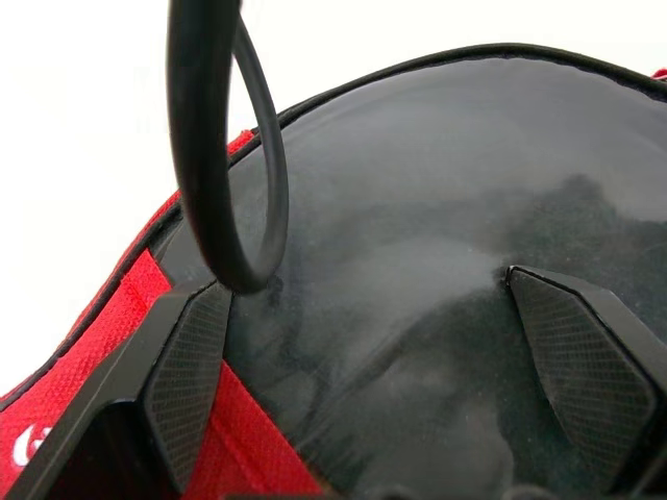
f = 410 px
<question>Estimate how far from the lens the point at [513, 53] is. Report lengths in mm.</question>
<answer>143 millimeters</answer>
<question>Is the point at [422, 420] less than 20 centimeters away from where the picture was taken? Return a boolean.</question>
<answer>true</answer>
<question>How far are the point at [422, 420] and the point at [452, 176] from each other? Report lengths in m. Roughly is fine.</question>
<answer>0.07 meters</answer>
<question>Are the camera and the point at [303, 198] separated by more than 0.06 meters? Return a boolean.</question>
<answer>true</answer>
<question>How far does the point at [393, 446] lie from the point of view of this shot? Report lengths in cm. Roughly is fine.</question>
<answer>9 centimeters</answer>
